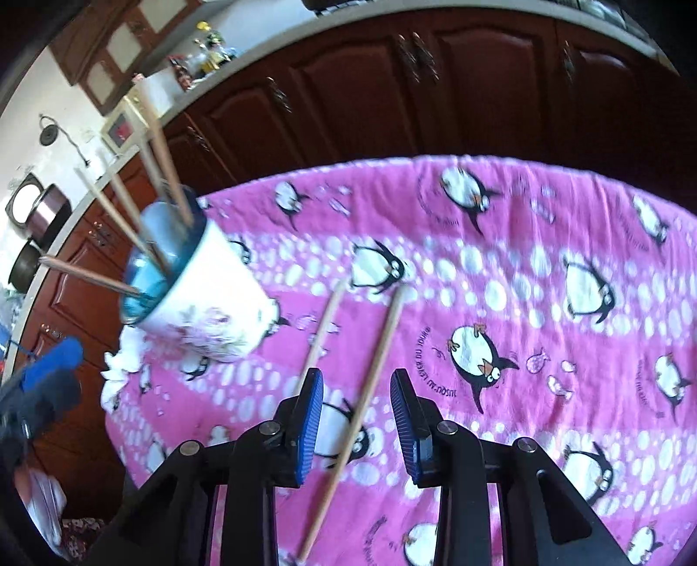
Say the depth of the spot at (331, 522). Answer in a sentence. Its depth is about 14.5 cm.
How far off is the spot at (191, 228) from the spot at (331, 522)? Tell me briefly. Around 23.4 cm.
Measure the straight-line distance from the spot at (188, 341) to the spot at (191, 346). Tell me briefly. 1.0 cm
